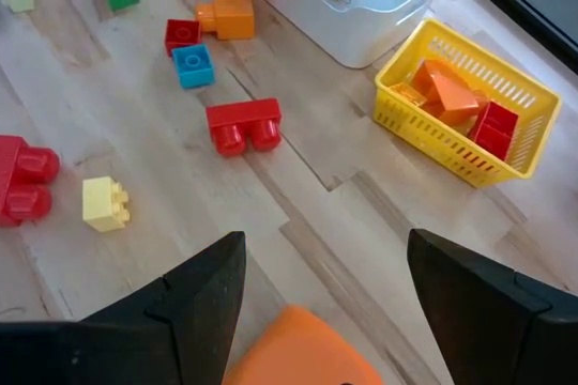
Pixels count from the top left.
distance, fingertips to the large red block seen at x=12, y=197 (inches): 10.3
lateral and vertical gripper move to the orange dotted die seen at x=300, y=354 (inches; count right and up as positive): (-0.5, -3.6)
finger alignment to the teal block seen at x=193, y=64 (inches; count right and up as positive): (-4.5, 2.0)
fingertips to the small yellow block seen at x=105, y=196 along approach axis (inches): 5.5
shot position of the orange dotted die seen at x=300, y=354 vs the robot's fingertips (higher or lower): lower
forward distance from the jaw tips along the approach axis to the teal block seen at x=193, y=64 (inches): 10.2
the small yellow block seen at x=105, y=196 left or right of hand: left
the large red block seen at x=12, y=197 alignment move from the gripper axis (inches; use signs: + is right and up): (-8.6, -1.4)
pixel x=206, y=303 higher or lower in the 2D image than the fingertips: lower
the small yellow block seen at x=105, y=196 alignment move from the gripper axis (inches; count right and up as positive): (-6.1, -1.5)
